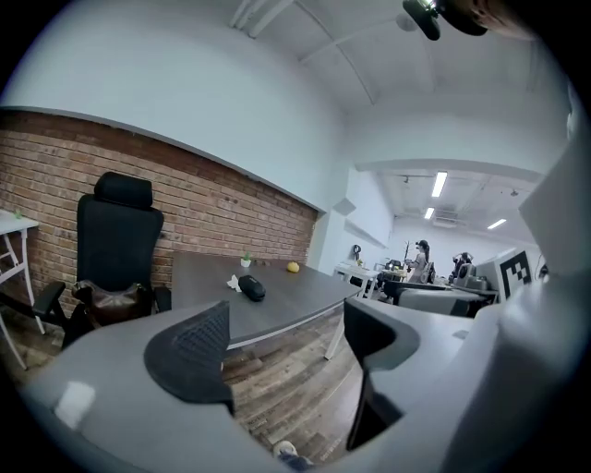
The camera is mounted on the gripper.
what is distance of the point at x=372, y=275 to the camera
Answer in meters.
1.771 meters
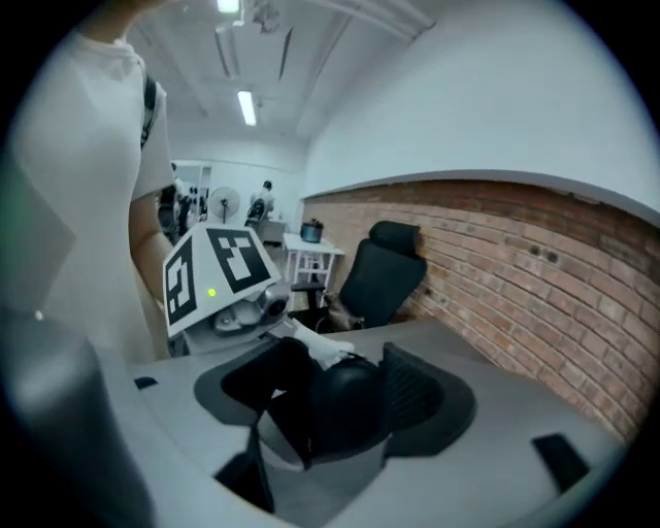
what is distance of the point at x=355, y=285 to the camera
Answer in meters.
1.005 meters
